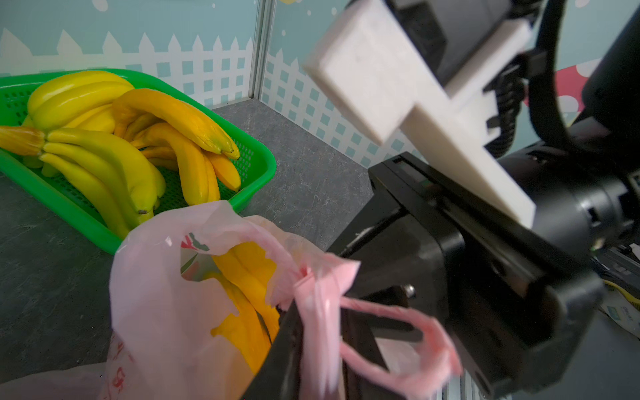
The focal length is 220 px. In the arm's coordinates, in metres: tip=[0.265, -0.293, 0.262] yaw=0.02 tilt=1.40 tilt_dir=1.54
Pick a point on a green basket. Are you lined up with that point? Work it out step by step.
Green basket: pixel (258, 167)
Spot straight below the gripper: (323, 320)
Error right in the picture ≈ -0.082 m
Error up in the picture ≈ 0.320 m
Picture right, in the arm's axes = (cos(yaw), sin(yaw)) = (cos(0.02), sin(0.02)) = (1.000, 0.020)
Picture up, in the arm's axes = (-sin(yaw), cos(yaw)) = (-0.020, 1.000)
Move = error right * picture right + error up * picture up = -0.082 * (1.000, 0.020) + 0.320 * (-0.020, 1.000) = (-0.088, 0.318) m
New position = tip + move = (0.265, -0.293) + (-0.088, 0.318) = (0.177, 0.025) m
Distance to move = sqrt((-0.088)^2 + 0.318^2) = 0.330 m
Lined up (within 0.02 m)? 0.330 >= 0.02, so no
